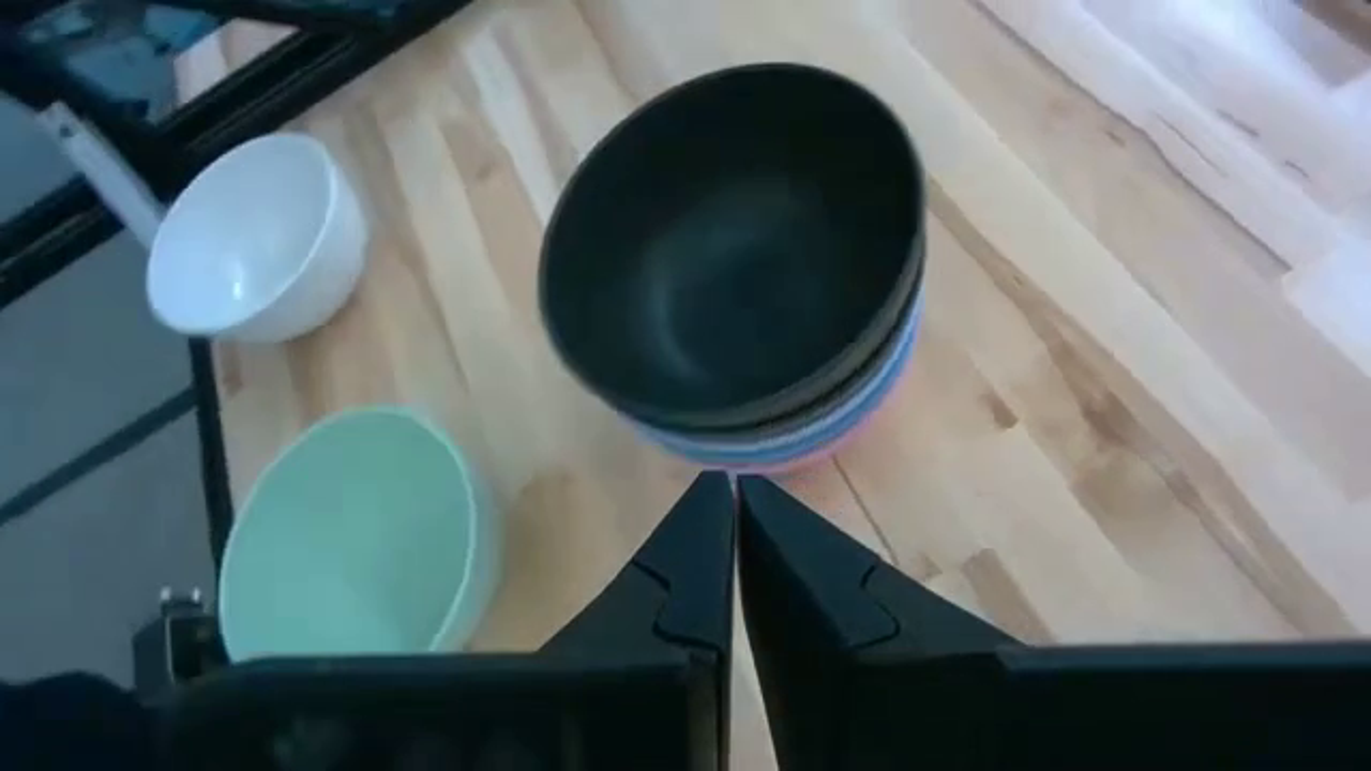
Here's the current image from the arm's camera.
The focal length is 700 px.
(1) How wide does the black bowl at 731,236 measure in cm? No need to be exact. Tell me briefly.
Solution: The black bowl at 731,236: about 16 centimeters.
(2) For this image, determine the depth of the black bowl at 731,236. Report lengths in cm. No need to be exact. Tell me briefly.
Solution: Estimated at 31 centimeters.
